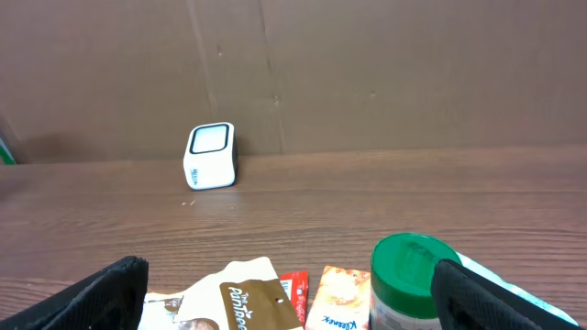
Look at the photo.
Check which of the point at (x=222, y=192) and the point at (x=175, y=93) is farther from the camera. Answer: The point at (x=175, y=93).
depth of the point at (x=192, y=264)
Round it. Answer: Approximately 15 in.
quick q: the point at (x=248, y=192) farther from cam than the point at (x=166, y=300)? Return a boolean. Answer: True
Give an estimate of the distance between the point at (x=175, y=93) and the point at (x=222, y=192). Round it. Answer: Approximately 11 in.
